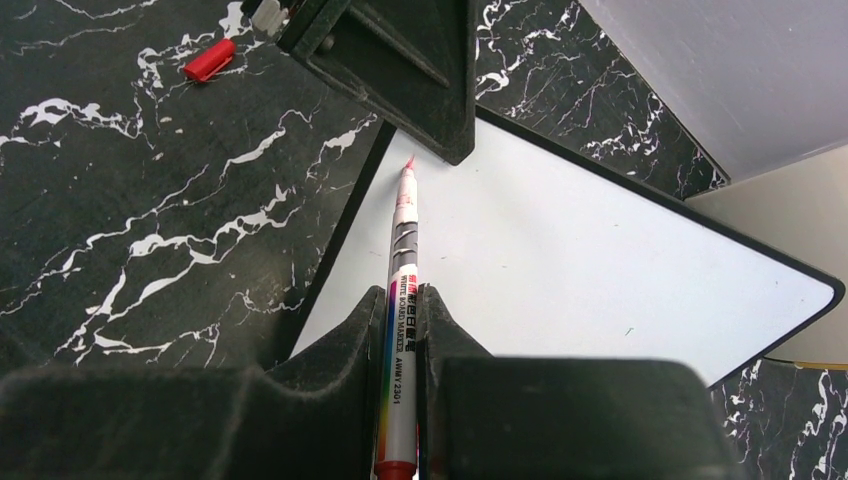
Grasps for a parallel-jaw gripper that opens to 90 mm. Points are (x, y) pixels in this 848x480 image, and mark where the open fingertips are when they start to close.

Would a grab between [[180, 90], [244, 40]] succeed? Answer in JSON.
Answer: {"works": true}

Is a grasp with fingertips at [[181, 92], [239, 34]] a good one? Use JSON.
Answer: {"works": true}

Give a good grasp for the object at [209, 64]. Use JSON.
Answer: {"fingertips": [[171, 101], [248, 28]]}

